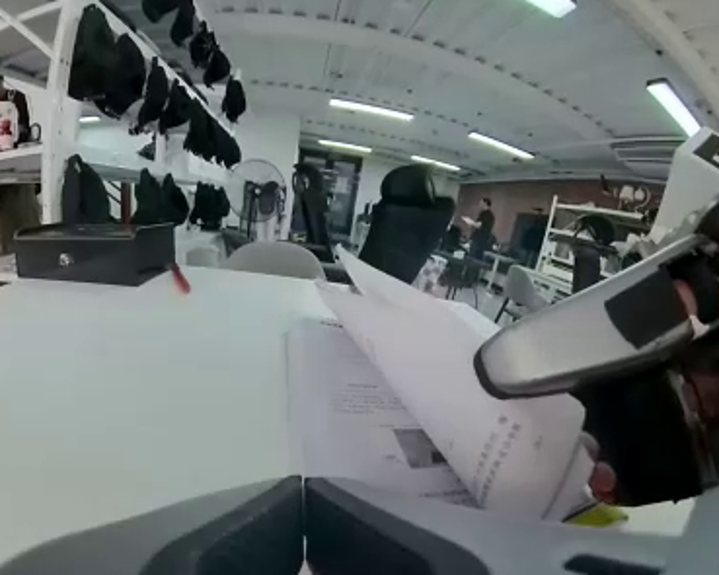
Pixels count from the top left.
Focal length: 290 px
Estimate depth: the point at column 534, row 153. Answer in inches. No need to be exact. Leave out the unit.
197

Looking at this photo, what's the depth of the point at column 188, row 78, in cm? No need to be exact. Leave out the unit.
137

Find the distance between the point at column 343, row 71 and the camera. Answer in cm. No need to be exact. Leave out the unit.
359

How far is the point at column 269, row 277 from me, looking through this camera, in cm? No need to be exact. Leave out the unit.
49

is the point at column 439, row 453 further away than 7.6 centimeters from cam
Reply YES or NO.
YES

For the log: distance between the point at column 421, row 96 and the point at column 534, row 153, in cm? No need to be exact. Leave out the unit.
243

